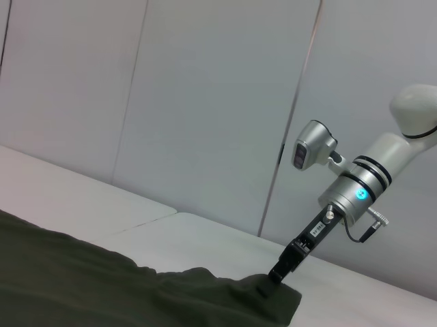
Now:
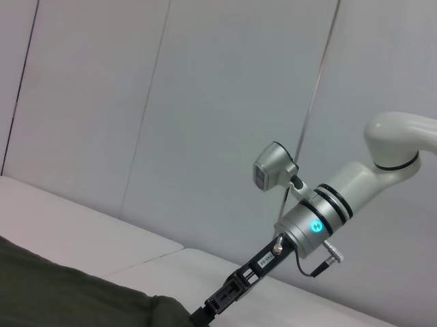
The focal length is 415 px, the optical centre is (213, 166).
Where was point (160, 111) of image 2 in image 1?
[149, 73]
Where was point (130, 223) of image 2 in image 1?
[123, 189]
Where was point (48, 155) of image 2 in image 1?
[35, 121]
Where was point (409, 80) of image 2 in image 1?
[407, 36]
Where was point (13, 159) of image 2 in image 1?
out of view
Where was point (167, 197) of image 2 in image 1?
[159, 161]
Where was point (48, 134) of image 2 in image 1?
[34, 99]
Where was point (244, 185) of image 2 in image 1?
[237, 148]
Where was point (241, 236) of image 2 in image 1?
[235, 200]
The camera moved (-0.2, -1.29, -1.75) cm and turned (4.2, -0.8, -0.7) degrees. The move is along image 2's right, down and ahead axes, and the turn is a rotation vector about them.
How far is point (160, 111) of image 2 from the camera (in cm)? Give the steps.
Match in image 1: (149, 73)
Lens distortion: small
Without the rotation = (149, 73) rotated by (-4.2, 0.8, 0.7) degrees = (157, 104)
Disparity in y = 104 - 111 = -7 px, too small to triangulate
Depth by eye ~ 92.3 cm
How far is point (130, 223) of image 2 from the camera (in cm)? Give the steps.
Match in image 1: (123, 189)
Lens distortion: small
Without the rotation = (123, 189) rotated by (-4.2, 0.8, 0.7) degrees = (128, 219)
Disparity in y = 219 - 223 = -4 px, too small to triangulate
Depth by eye ~ 95.8 cm
